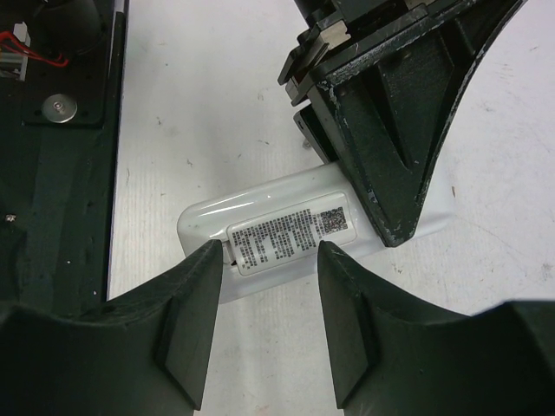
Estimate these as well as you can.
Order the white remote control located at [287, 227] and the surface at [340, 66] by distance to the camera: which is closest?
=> the surface at [340, 66]
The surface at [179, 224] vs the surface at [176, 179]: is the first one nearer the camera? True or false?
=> true
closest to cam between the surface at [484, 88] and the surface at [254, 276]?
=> the surface at [254, 276]
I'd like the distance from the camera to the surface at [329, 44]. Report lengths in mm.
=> roughly 115 mm
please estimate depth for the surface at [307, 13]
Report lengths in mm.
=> roughly 150 mm
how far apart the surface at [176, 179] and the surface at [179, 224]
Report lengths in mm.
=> roughly 175 mm
